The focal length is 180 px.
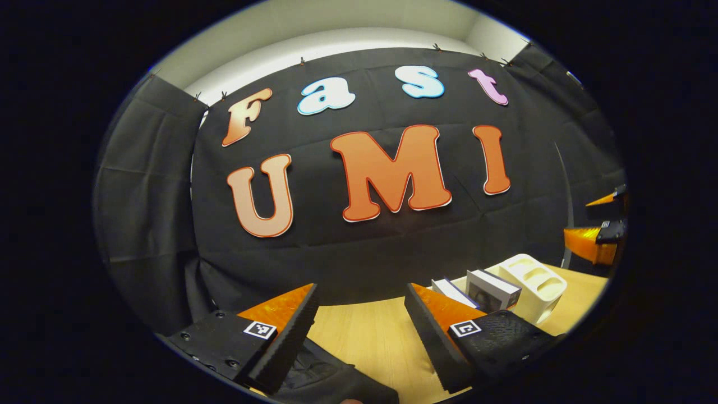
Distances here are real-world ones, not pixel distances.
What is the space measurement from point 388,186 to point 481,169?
1.268 ft

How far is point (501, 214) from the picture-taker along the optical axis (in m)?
0.56

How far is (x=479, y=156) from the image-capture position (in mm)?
552

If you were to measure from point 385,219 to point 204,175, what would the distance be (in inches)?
38.15

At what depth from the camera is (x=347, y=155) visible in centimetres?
59.5

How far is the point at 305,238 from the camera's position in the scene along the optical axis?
0.65m

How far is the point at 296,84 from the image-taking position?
62.0 cm

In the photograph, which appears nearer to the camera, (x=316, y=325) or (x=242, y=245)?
(x=316, y=325)

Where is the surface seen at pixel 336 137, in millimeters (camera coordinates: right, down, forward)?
(-74, -280, 599)

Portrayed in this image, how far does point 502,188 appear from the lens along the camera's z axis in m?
0.55

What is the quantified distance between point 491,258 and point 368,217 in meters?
0.60

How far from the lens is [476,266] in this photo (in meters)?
0.62

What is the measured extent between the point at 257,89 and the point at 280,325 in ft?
3.55

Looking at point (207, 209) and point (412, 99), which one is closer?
point (412, 99)

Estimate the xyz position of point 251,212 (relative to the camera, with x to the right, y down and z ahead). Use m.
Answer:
(-0.449, 0.032, 0.672)

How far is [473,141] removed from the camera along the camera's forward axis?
0.55 m

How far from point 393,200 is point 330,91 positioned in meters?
0.58

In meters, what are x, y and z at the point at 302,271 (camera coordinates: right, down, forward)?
(-0.222, 0.305, 0.666)

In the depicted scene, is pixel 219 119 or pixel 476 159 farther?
pixel 219 119

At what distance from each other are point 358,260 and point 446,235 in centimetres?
34.8

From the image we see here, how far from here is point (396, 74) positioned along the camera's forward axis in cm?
57.1
